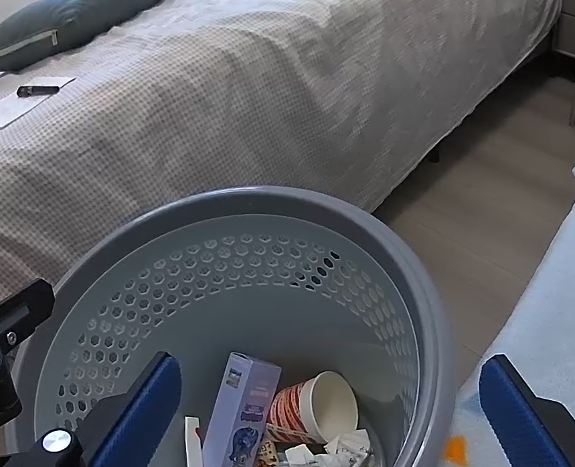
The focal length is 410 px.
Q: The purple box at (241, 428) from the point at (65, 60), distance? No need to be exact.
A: about 61 centimetres
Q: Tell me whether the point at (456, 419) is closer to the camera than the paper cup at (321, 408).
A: yep
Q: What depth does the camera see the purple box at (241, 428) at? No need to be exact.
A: about 34 centimetres
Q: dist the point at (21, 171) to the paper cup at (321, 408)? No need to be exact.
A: about 39 centimetres
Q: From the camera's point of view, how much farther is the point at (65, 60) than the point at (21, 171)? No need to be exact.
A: about 20 centimetres
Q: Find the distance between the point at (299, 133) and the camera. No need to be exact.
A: about 59 centimetres
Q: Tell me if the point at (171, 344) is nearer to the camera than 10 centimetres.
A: nope
